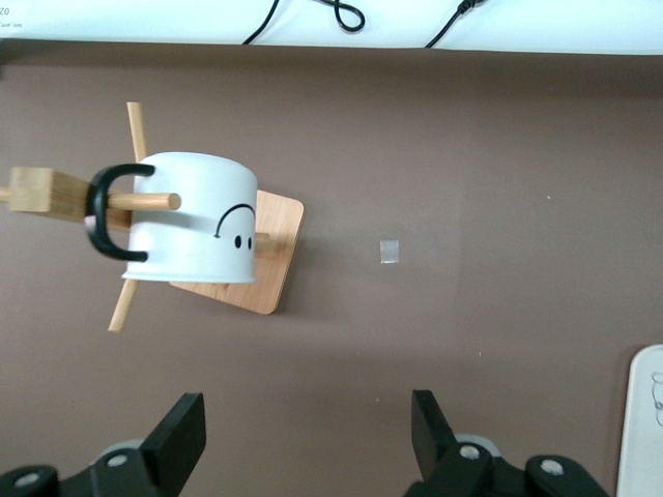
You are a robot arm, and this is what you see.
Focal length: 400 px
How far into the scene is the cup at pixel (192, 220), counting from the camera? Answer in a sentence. The distance between the lens and the cup at pixel (192, 220) is 10.5 inches.
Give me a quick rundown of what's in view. A white mug with a black handle and a simple face drawn on it hangs from a wooden peg rack with a flat wooden base. The rack is on a plain brown surface, with black cables on a pale area at the top and part of a white object at the right edge. Two black gripper fingers show at the bottom.
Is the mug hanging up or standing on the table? Hanging on a wooden peg
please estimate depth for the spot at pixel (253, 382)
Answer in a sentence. Seen from the camera, the spot at pixel (253, 382) lies at a depth of 21.4 inches.
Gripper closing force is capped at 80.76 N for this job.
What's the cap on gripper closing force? The gripper closing force is capped at 80.76 N.
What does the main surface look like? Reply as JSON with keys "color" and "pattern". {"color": "brown", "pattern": "plain"}
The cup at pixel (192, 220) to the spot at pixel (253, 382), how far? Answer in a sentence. The segment joining the cup at pixel (192, 220) and the spot at pixel (253, 382) has a length of 13.4 inches.
